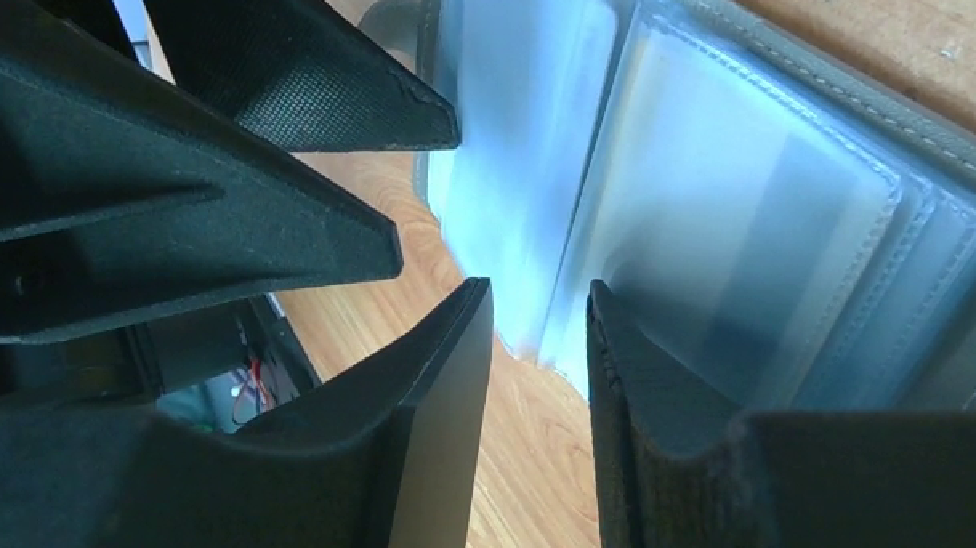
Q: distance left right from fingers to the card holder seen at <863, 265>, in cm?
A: 5.1 to the right
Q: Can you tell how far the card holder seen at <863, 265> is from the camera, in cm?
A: 10.1
